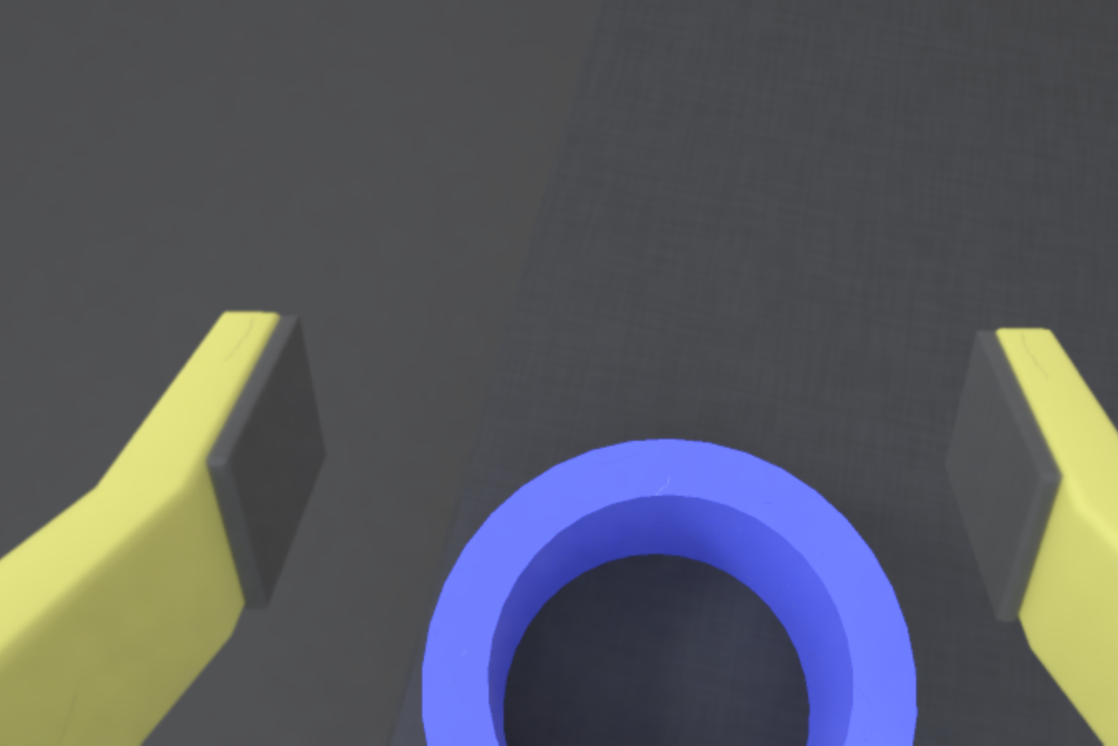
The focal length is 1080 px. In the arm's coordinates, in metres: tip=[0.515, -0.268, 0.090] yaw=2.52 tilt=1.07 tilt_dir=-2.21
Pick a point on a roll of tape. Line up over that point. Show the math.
Roll of tape: at (689, 521)
Spot straight below the gripper: (607, 659)
Offset right in the image ≈ 0.018 m
Offset up in the image ≈ 0.026 m
Image right, in the arm's axes = (cos(yaw), sin(yaw)) = (cos(2.52), sin(2.52)) = (-0.813, 0.582)
Image up, in the arm's axes = (-sin(yaw), cos(yaw)) = (-0.582, -0.813)
Move = offset right * image right + offset up * image up = 0.018 * (-0.813, 0.582) + 0.026 * (-0.582, -0.813) = (-0.030, -0.011) m
Goal = tip + move = (0.515, -0.268) + (-0.030, -0.011) = (0.485, -0.279) m
Distance to move = sqrt((-0.030)^2 + (-0.011)^2) = 0.032 m
Lined up already (within 0.02 m)? 0.032 >= 0.02, so no
